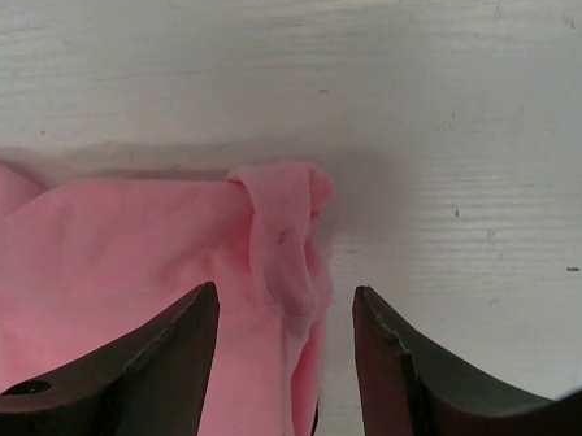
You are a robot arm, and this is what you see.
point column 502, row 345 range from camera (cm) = 20.9
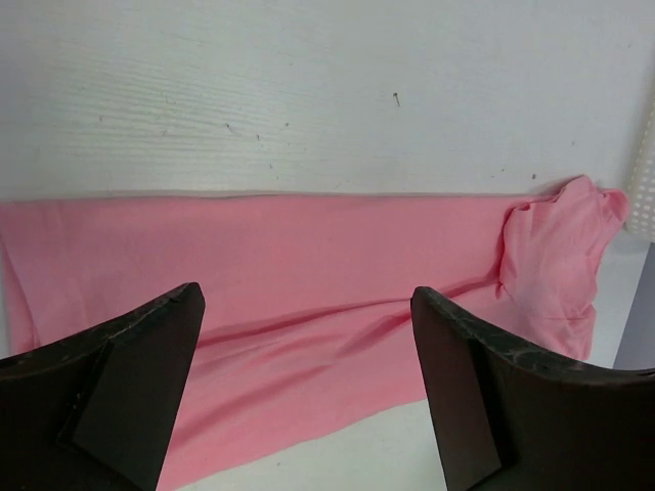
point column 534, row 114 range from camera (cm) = 37.7
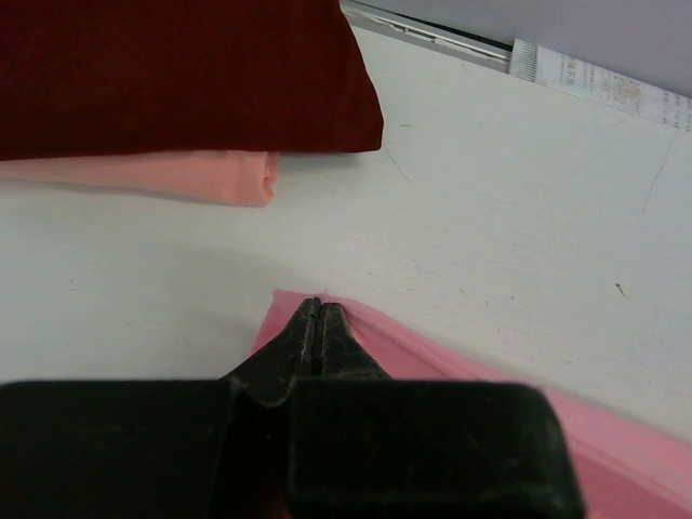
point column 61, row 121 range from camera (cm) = 20.7
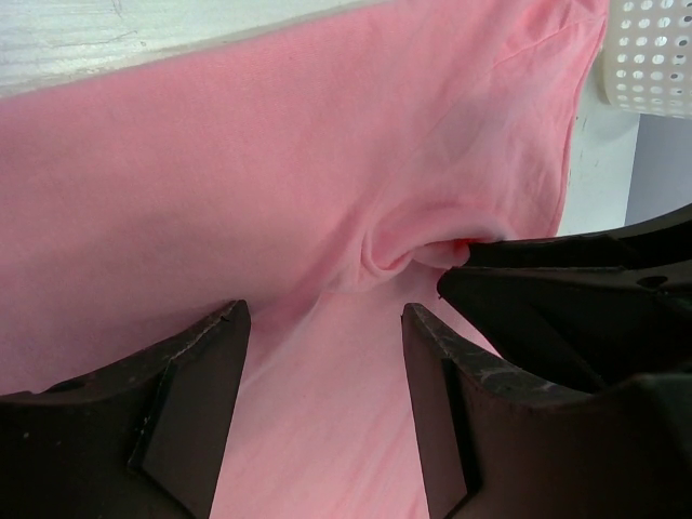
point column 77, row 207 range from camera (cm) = 11.0
